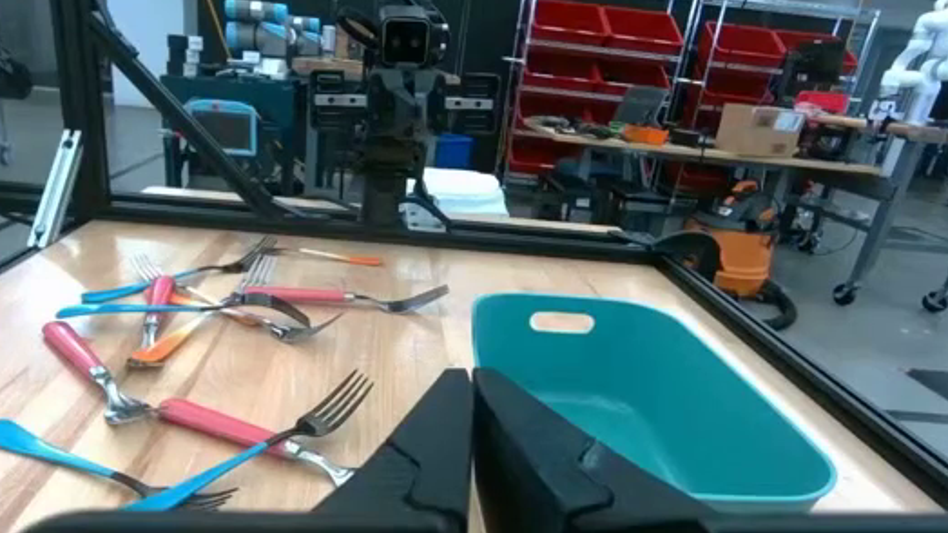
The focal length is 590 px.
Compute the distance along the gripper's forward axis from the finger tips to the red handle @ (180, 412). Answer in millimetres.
I'd say 219 mm.

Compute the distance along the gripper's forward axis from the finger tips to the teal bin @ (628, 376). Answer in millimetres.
I'd say 270 mm.

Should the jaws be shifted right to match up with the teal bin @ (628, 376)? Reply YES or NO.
YES

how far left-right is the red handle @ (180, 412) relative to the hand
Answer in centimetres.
That's 16 cm to the left.

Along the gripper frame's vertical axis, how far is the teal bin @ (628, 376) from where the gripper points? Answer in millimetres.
Go 149 mm down.

